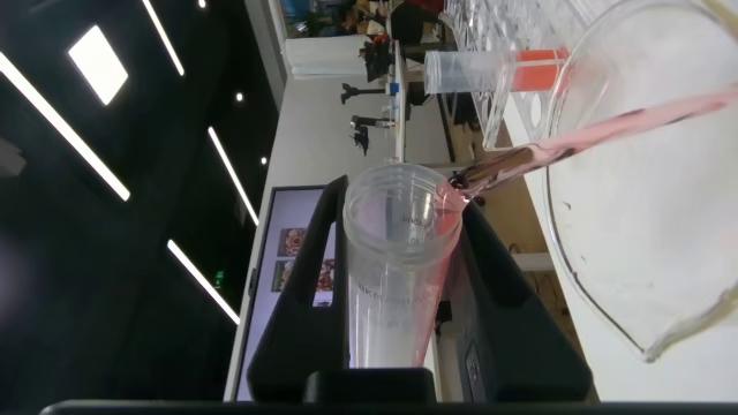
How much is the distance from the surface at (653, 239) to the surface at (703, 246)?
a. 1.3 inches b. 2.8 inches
a. 1.3 inches

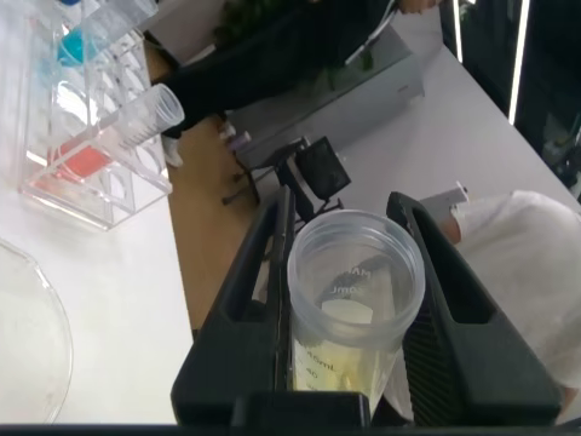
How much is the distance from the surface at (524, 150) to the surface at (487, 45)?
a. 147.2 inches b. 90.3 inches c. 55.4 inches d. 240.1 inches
b. 90.3 inches

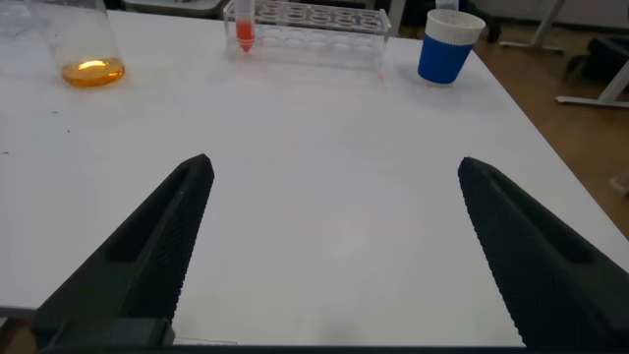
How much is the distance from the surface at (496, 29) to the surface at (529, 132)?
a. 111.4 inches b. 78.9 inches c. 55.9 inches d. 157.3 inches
a. 111.4 inches

